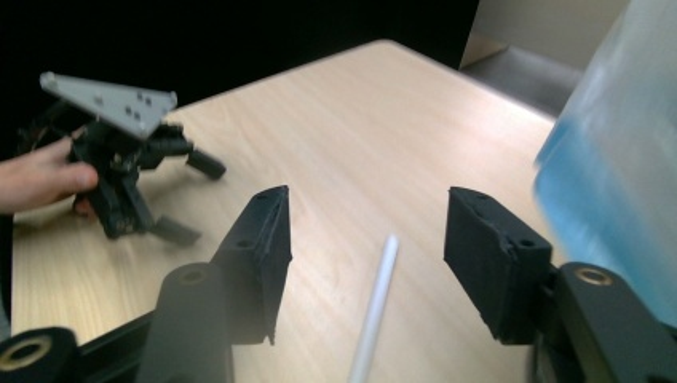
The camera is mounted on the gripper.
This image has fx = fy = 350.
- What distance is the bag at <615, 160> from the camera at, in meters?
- 0.123 m
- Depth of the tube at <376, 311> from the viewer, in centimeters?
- 27.8 cm
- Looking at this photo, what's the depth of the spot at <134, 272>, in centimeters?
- 31.5 cm
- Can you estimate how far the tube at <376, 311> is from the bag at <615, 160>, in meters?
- 0.201 m
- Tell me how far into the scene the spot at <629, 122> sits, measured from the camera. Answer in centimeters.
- 11.9 cm
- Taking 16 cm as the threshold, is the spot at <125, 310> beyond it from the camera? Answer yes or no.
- yes
